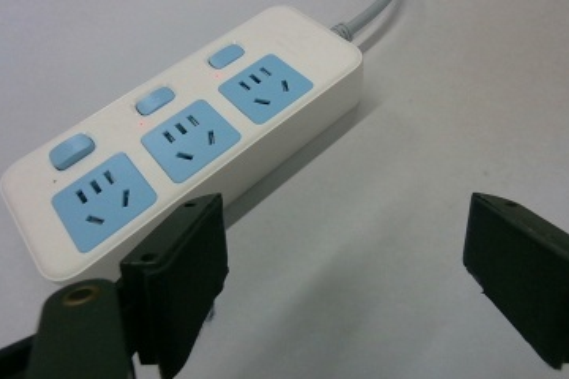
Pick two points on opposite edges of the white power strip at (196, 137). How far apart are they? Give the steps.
Physical size ≈ 16.5 cm
Edge pixels: (28, 243), (348, 42)
Size in the image = sqrt((348 - 28)^2 + (243 - 42)^2) = 378 px
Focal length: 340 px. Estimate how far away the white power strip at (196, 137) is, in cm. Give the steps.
Depth = focal length * physical size / size in the image = 340 * 16.5 / 378 = 14.8 cm
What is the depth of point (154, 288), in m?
0.06
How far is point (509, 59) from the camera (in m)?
0.20
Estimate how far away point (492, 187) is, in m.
0.16
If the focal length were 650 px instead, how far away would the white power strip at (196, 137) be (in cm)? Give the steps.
Depth = focal length * physical size / size in the image = 650 * 16.5 / 378 = 28.4 cm
